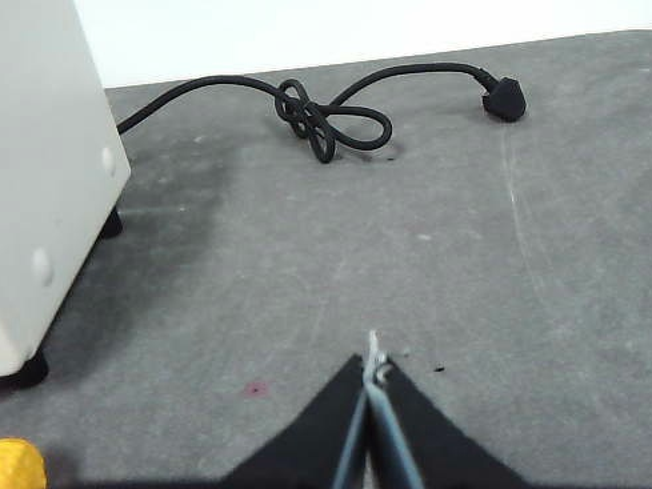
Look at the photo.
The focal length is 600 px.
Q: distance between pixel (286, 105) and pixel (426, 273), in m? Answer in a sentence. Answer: The distance is about 0.255 m.
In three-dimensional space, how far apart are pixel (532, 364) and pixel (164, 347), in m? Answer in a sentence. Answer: My estimate is 0.192 m.
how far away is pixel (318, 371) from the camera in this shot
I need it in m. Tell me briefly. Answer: 0.300 m from the camera.
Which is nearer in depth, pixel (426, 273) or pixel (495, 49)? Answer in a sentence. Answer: Pixel (426, 273) is closest.
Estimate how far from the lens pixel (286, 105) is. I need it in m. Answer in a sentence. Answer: I'd estimate 0.546 m.
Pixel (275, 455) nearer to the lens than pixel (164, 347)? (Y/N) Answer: Y.
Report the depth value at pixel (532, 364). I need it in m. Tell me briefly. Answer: 0.284 m.
